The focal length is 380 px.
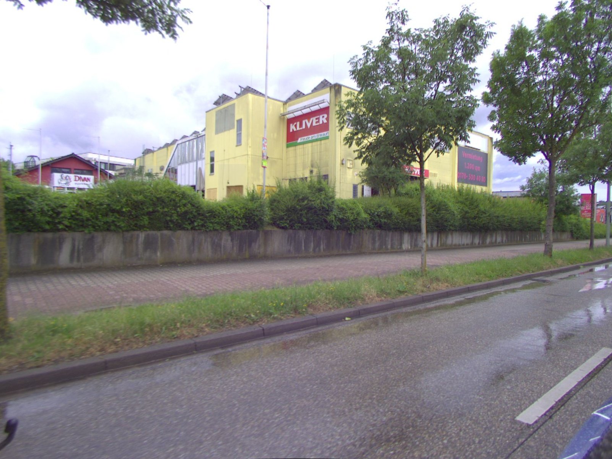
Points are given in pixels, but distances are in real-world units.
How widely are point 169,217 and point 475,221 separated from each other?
17.8 metres

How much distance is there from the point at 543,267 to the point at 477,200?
9903 millimetres

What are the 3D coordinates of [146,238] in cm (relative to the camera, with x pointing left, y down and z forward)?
(451, 24, 1065)

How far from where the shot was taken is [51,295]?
21.7ft

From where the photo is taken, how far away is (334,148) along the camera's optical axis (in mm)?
29408

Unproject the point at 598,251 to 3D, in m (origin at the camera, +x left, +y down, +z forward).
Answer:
(-14.56, 1.05, 19.15)

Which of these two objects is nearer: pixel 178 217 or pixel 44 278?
pixel 44 278

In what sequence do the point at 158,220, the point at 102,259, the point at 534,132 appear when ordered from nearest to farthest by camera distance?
the point at 102,259 → the point at 158,220 → the point at 534,132

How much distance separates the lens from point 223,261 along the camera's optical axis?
1176 cm

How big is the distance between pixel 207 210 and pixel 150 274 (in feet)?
10.5

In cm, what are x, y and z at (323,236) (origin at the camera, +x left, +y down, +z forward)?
(-70, 28, 1516)

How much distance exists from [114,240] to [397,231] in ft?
41.3

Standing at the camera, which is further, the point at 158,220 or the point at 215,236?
the point at 215,236

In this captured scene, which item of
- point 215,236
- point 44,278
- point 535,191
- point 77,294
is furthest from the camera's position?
point 535,191

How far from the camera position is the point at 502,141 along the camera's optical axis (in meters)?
15.9

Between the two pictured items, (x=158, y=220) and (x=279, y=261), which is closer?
(x=158, y=220)

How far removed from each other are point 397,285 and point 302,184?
730cm

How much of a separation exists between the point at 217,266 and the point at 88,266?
10.7ft

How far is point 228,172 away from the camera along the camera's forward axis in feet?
113

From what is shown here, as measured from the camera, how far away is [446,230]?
21264mm

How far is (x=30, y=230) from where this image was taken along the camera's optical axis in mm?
8941

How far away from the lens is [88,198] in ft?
31.8

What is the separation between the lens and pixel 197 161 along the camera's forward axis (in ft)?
131
